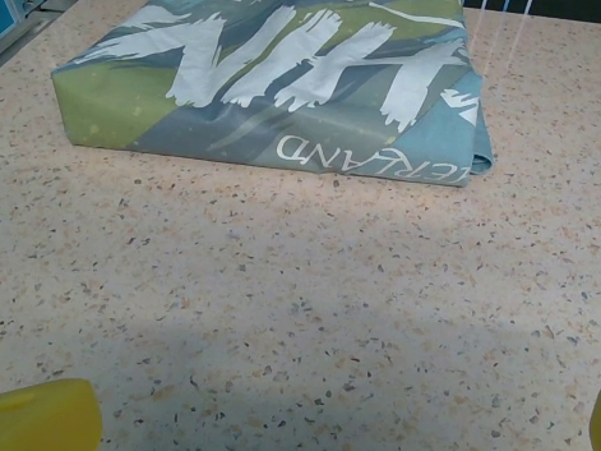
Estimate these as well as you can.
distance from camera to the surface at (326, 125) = 24 centimeters
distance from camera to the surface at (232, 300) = 20 centimeters
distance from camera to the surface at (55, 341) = 19 centimeters
